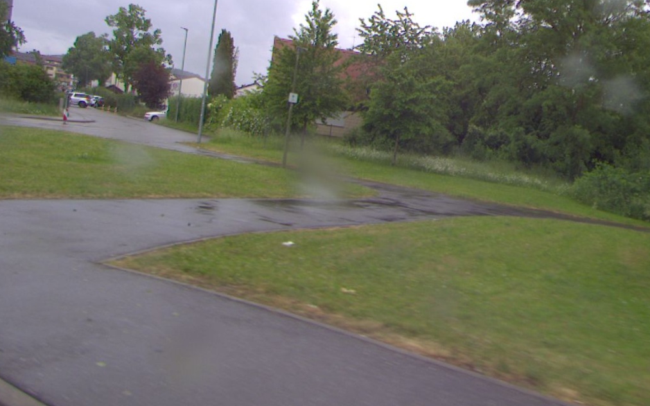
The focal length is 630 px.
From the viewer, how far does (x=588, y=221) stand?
757 inches

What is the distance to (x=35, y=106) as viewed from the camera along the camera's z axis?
4195 cm

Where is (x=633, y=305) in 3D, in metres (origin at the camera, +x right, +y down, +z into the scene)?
(3.65, 1.19, 7.13)

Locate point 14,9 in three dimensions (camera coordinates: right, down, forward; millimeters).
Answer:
(-21386, -13160, 47755)

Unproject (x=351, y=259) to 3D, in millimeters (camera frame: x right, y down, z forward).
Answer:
(340, 656, 7727)

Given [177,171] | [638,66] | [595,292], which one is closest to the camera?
[595,292]

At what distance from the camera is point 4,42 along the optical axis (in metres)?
46.3

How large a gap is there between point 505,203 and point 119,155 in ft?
41.4

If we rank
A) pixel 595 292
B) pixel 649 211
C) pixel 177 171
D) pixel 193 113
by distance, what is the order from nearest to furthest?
pixel 595 292 → pixel 177 171 → pixel 649 211 → pixel 193 113

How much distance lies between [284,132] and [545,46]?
58.6 feet

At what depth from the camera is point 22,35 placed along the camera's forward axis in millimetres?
46462

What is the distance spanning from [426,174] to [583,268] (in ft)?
67.0

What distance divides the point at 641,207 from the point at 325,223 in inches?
621

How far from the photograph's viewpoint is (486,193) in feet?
78.8

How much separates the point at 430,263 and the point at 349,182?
1317 cm

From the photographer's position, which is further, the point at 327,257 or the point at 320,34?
the point at 320,34

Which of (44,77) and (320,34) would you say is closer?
(320,34)

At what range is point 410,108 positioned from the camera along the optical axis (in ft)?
97.6

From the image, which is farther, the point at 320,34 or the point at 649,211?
the point at 320,34

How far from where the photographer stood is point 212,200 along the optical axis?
1247cm

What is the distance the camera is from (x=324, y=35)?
33.5 metres

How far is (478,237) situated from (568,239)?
2490mm

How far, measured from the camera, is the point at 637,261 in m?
11.0
